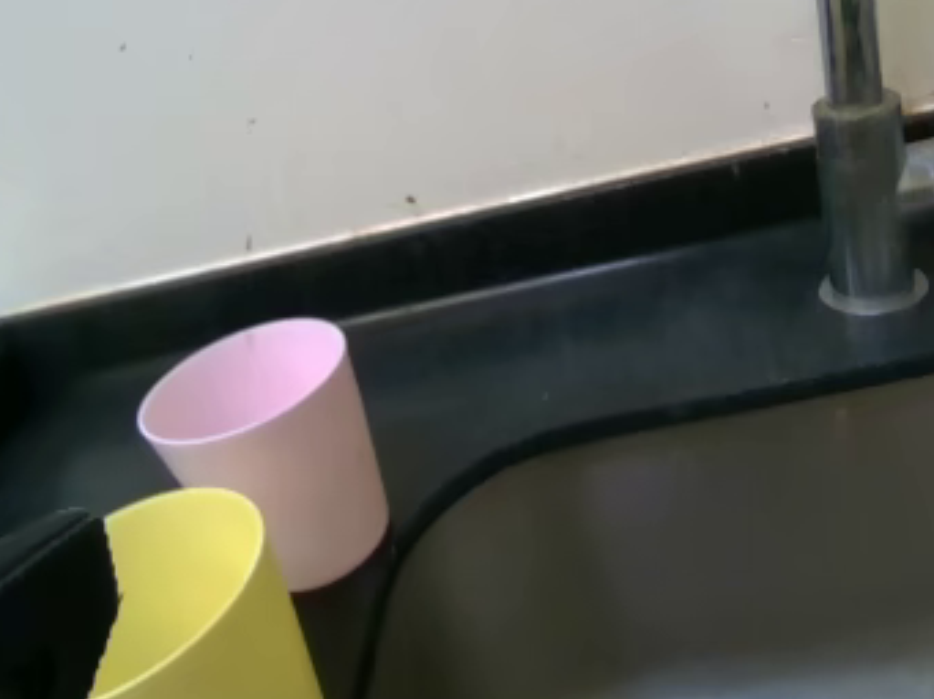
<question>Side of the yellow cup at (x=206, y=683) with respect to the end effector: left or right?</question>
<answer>Left.</answer>
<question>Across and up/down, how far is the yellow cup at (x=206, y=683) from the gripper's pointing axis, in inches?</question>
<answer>3.4 inches left, 4.8 inches down.</answer>
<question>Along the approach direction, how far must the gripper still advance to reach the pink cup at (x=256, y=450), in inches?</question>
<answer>6.8 inches.</answer>
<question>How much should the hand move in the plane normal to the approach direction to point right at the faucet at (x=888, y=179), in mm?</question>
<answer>148 millimetres right, 81 millimetres down.</answer>
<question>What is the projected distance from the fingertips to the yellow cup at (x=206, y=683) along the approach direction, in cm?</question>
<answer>7.6 centimetres.</answer>
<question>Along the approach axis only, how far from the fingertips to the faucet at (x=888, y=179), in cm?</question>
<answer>30.8 centimetres.</answer>
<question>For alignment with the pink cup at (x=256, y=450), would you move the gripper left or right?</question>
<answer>Left.</answer>
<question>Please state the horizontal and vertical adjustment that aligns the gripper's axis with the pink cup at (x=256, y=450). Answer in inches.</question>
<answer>4.1 inches left, 5.1 inches down.</answer>
